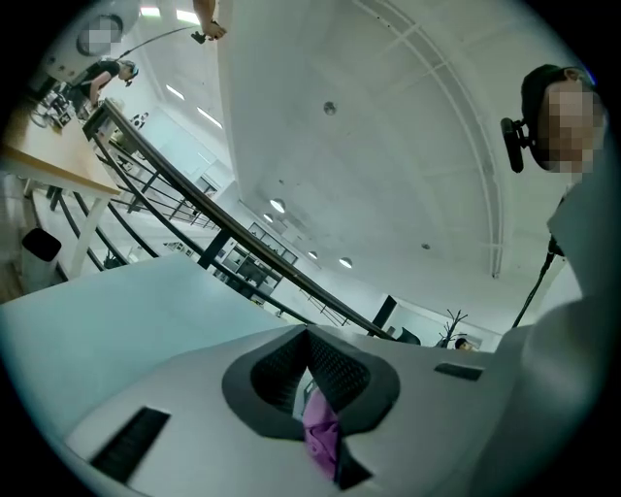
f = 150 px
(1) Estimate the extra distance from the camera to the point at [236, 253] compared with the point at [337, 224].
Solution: 187 centimetres
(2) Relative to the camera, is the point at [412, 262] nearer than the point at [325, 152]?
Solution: No
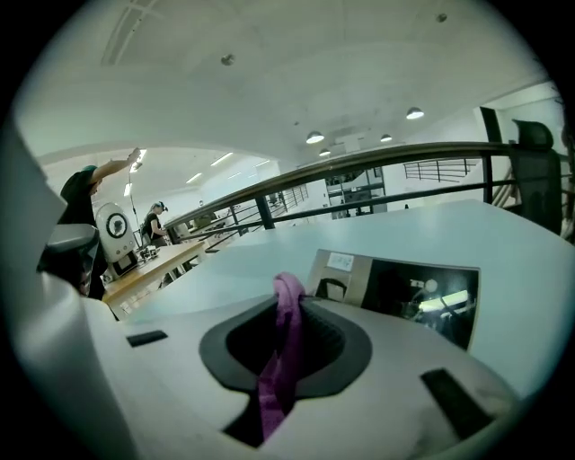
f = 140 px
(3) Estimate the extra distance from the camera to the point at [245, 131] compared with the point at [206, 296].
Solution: 244 centimetres
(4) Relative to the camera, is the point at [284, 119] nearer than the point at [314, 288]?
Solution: No
